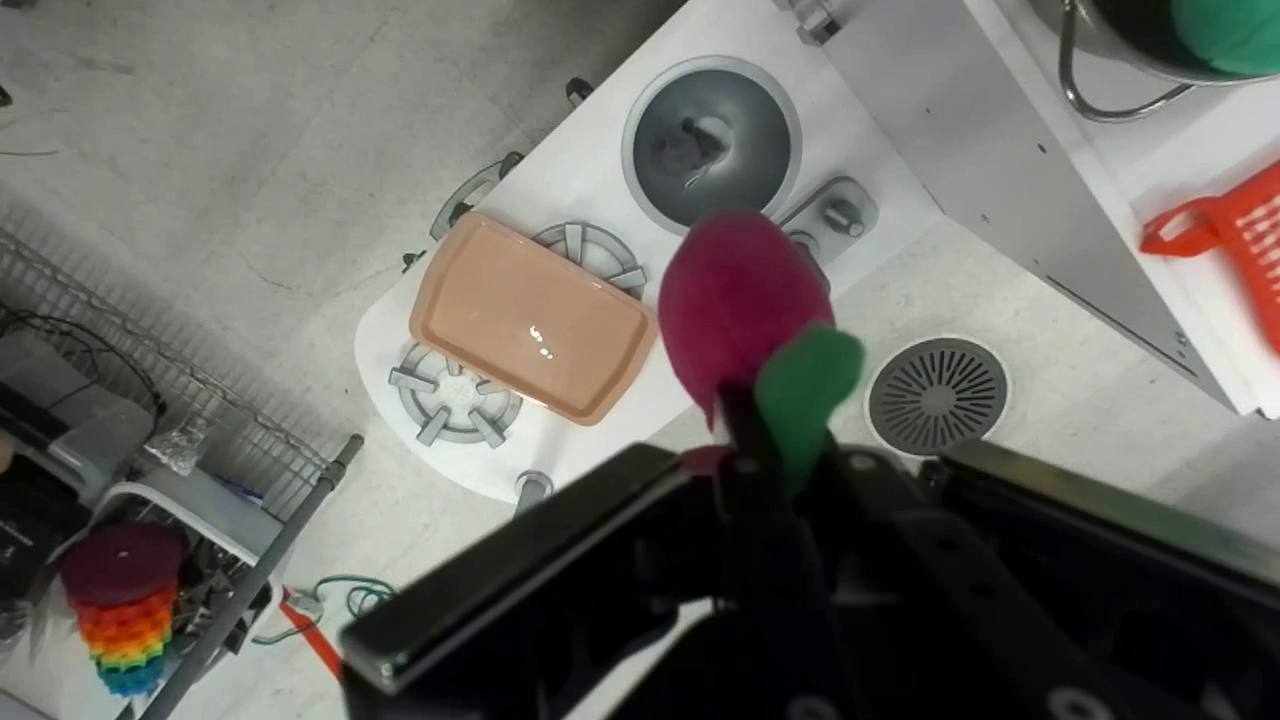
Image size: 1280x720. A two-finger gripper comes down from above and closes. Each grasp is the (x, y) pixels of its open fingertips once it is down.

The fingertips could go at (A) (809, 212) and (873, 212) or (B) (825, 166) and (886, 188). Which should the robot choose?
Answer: A

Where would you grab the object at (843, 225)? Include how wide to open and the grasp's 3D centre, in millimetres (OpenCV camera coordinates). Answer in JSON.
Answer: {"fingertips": [[810, 207], [869, 220]], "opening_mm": 53, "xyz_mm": [178, -128, 645]}

